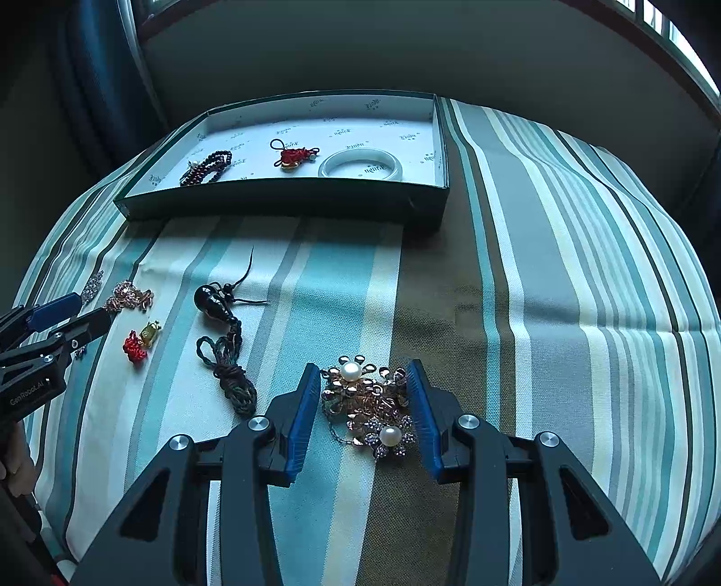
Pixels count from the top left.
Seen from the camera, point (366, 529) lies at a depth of 3.7 in.
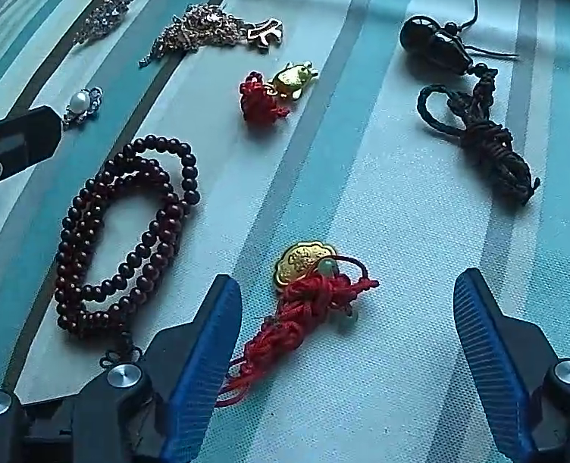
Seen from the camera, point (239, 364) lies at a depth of 5.4 in.
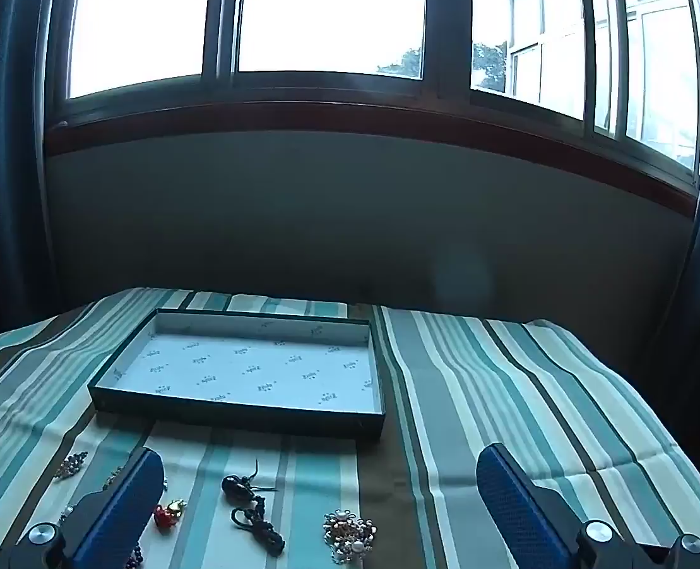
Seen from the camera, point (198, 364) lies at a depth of 18.6 in.
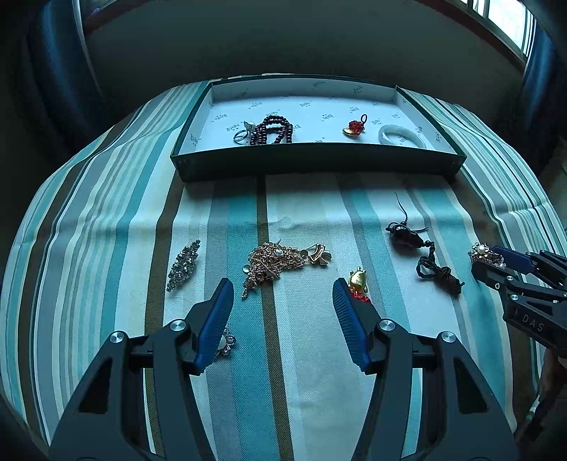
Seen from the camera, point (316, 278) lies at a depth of 5.9 in.
